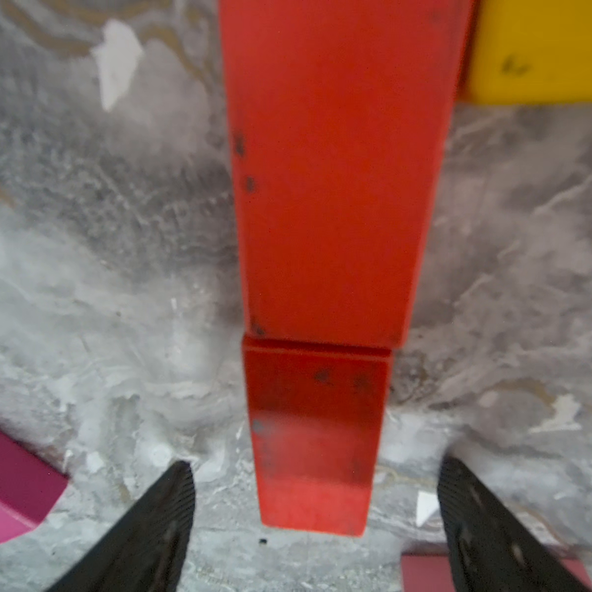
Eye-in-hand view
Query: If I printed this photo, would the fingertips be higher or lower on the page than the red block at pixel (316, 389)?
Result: lower
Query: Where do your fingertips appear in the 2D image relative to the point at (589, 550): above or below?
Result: above
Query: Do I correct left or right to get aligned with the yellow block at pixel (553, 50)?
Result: right
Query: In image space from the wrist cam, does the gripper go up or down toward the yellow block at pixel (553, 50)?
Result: up
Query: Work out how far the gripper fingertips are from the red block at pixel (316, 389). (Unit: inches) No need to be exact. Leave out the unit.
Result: 2
